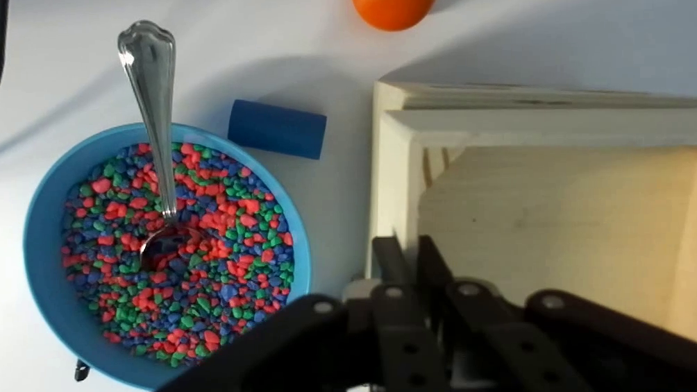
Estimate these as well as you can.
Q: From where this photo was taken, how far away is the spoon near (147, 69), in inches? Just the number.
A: 8.8
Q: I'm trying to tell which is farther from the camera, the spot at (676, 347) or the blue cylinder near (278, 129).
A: blue cylinder near (278, 129)
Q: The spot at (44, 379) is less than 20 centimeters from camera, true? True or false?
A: False
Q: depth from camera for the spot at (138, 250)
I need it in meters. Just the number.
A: 0.323
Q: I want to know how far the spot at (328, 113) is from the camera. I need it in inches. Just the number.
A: 13.7
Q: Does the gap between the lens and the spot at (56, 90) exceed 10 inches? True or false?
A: True
